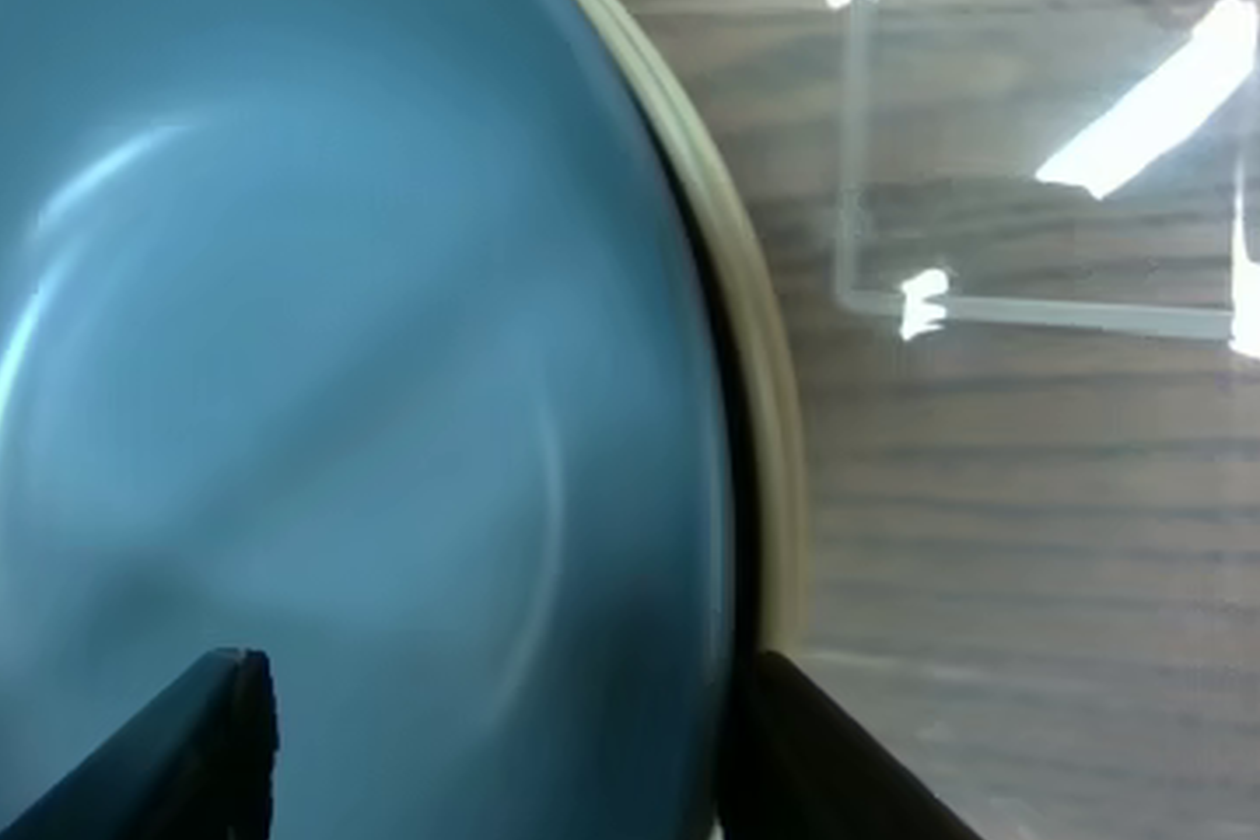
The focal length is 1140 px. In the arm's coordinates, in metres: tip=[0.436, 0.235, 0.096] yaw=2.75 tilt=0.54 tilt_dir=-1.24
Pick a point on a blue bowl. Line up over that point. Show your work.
Blue bowl: at (117, 330)
Spot straight below the gripper: (705, 495)
Offset right in the picture ≈ -0.084 m
Offset up in the picture ≈ 0.027 m
Picture right, in the arm's axes = (cos(yaw), sin(yaw)) = (cos(2.75), sin(2.75)) = (-0.924, 0.382)
Picture up, in the arm's axes = (-sin(yaw), cos(yaw)) = (-0.382, -0.924)
Move = offset right × picture right + offset up × picture up = -0.084 × (-0.924, 0.382) + 0.027 × (-0.382, -0.924) = (0.067, -0.057) m
Goal = tip + move = (0.436, 0.235) + (0.067, -0.057) = (0.503, 0.178) m
Distance to move = √(0.067² + (-0.057)²) = 0.088 m
Lined up already (within 0.02 m)? 0.088 ≥ 0.02, so no
